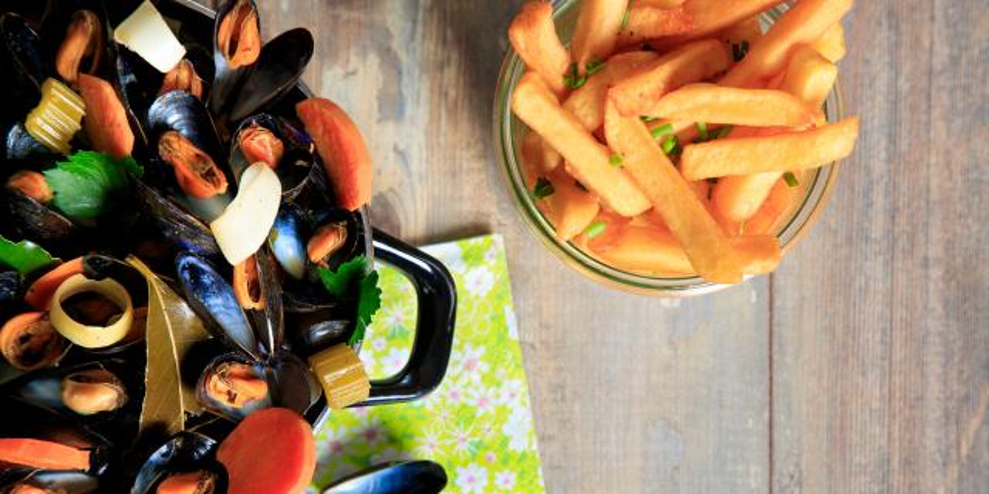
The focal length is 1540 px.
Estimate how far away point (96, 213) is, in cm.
58.0
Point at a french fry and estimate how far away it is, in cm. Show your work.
Pixel: (674, 257)
Opposite edges: (592, 250), (781, 255)
Size in the image = sqrt((781 - 592)^2 + (255 - 250)^2) = 189 px
Physical size ≈ 7.6 cm
Depth = focal length * physical size / size in the image = 1540 * 7.6 / 189 = 61.9 cm
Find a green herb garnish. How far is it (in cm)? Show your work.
Pixel: (90, 184)
Opposite edges: (54, 193), (142, 170)
Size in the image = sqrt((142 - 54)^2 + (193 - 170)^2) = 91 px
Physical size ≈ 3.4 cm
Depth = focal length * physical size / size in the image = 1540 * 3.4 / 91 = 57.5 cm
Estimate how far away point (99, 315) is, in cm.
56.9
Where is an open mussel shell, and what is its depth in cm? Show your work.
Pixel: (198, 136)
Opposite edges: (170, 91), (220, 213)
Size in the image = sqrt((220 - 170)^2 + (213 - 91)^2) = 132 px
Physical size ≈ 4.9 cm
Depth = focal length * physical size / size in the image = 1540 * 4.9 / 132 = 57.2 cm
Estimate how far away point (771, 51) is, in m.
0.59
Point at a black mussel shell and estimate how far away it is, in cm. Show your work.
Pixel: (215, 303)
Opposite edges: (180, 255), (258, 360)
Size in the image = sqrt((258 - 180)^2 + (360 - 255)^2) = 131 px
Physical size ≈ 4.9 cm
Depth = focal length * physical size / size in the image = 1540 * 4.9 / 131 = 57.6 cm
